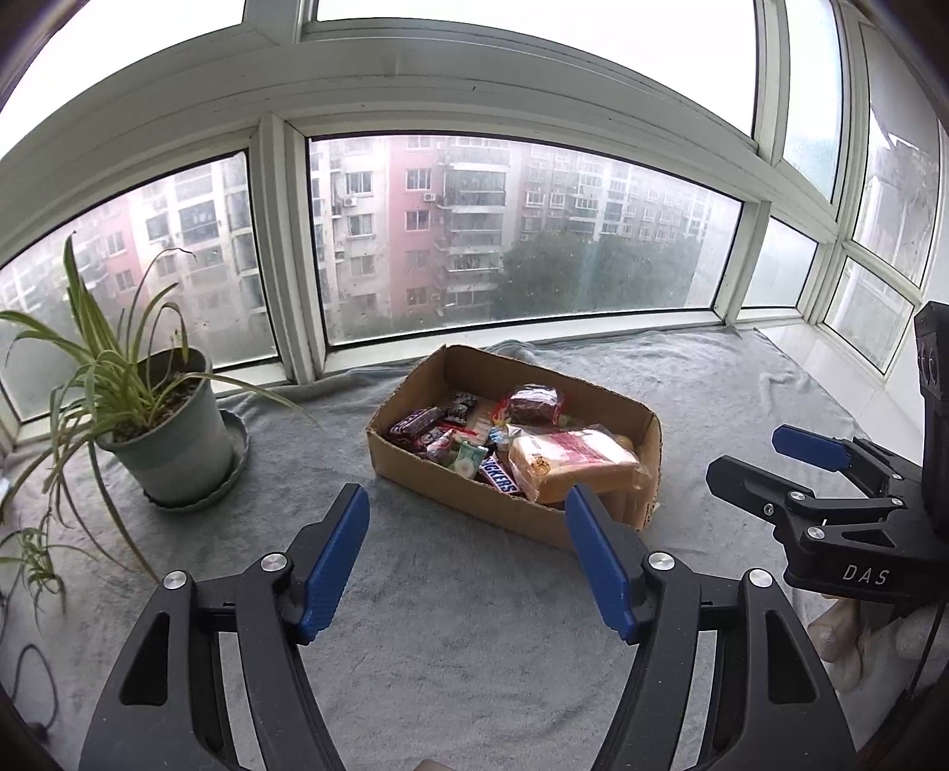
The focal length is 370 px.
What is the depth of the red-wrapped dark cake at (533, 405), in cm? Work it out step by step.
Real size ≈ 6.0 cm
Edge pixels: (504, 401), (560, 410)
Apparent size = sqrt((560 - 504)^2 + (410 - 401)^2) = 57 px
Distance from the camera = focal length * real size / apparent size = 370 * 6.0 / 57 = 38.9 cm
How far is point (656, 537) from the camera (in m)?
0.303
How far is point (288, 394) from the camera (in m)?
0.421
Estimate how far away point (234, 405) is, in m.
0.401
